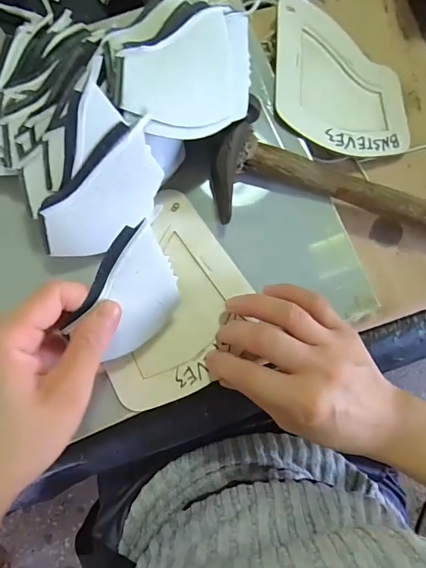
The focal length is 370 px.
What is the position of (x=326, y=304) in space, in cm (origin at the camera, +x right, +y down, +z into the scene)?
(7.4, 1.3, 24.7)

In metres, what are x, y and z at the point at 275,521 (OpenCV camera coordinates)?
(0.044, 0.169, 0.260)

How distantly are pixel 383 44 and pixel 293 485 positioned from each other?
0.386m

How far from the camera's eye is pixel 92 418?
25.5 cm

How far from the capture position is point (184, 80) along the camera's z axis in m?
0.236

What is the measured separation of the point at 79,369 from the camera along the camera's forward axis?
194 mm

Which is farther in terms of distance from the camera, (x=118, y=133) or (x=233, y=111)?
(x=233, y=111)

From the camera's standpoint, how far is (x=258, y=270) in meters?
0.288

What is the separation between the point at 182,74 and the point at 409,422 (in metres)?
0.265

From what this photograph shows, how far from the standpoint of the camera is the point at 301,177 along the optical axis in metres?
0.280

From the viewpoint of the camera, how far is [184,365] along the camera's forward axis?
0.869ft

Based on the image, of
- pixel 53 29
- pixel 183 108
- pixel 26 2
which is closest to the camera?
pixel 183 108

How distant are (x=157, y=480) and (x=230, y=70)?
0.355 metres

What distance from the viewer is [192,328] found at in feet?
0.887

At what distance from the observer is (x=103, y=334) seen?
0.676 ft

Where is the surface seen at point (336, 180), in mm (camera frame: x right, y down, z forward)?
(92, -77, 284)

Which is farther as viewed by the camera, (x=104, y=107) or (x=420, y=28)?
(x=420, y=28)

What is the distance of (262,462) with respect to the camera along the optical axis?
1.130 ft

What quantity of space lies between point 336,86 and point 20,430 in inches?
13.25

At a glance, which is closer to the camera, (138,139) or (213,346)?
(138,139)

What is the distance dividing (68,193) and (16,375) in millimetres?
113

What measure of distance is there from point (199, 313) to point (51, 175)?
5.26 inches

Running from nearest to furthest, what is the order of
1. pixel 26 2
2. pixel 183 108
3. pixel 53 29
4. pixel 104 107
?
pixel 104 107
pixel 183 108
pixel 53 29
pixel 26 2
